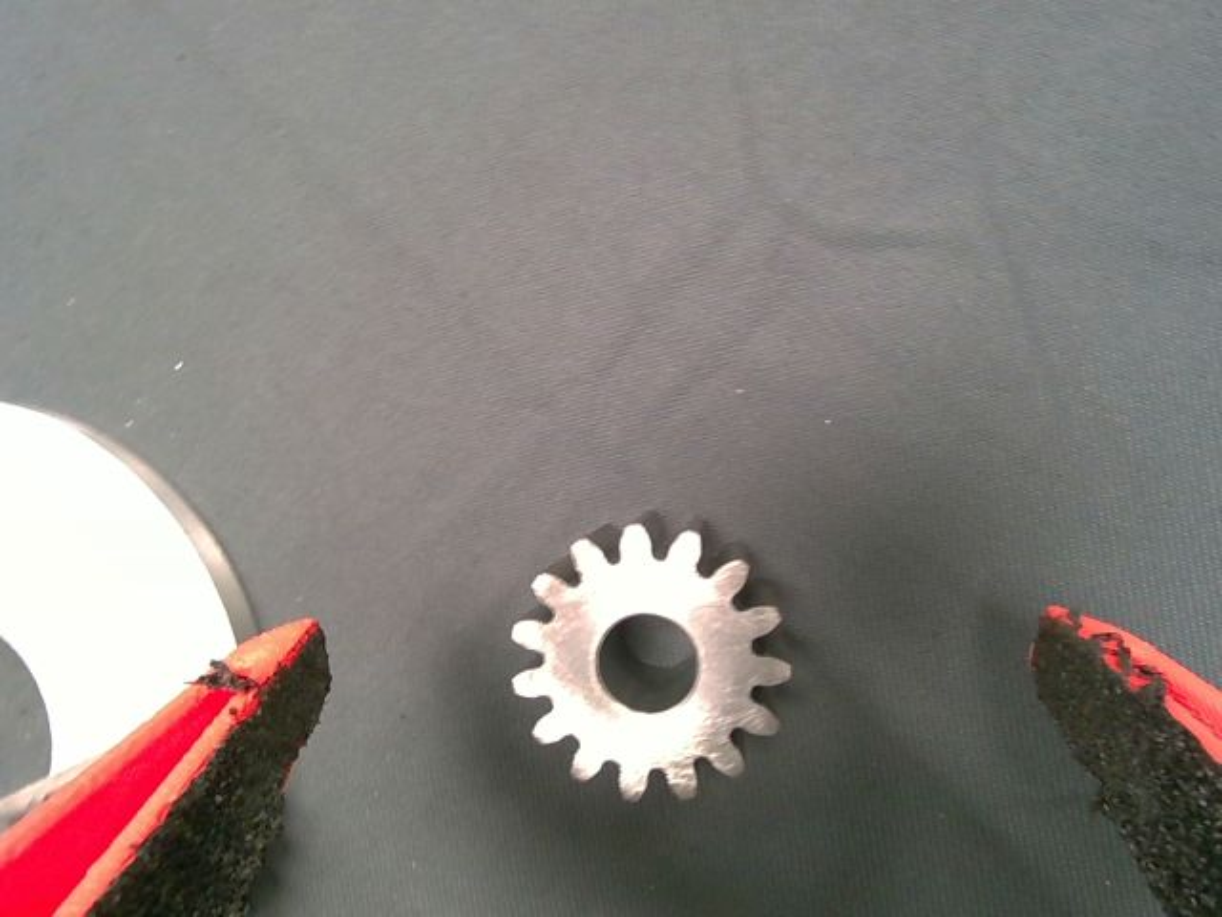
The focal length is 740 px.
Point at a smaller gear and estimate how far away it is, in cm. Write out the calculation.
Position in the image: (568, 673)
Edges: (573, 740), (747, 566)
Apparent size = √((747 - 573)² + (740 - 566)²) = 246 px
True size ≈ 3.8 cm
Depth = focal length × true size / apparent size = 740 × 3.8 / 246 = 11.4 cm
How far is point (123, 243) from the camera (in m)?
0.146
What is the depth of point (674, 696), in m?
0.114
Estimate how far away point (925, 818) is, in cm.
12.6
